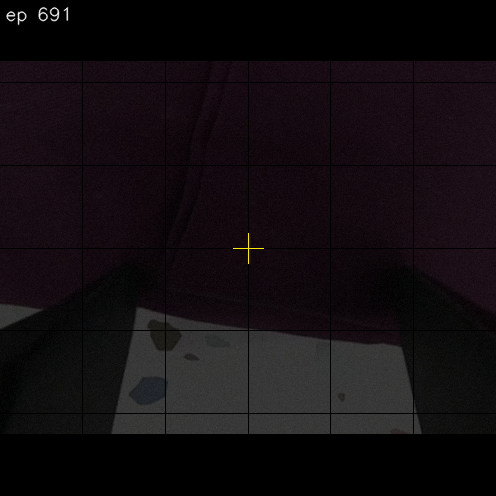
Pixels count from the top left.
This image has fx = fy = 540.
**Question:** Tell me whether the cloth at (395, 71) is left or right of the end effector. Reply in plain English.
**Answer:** My answer: right.

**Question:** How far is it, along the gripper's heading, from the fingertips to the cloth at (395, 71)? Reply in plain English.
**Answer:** 0.017 m along the approach axis.

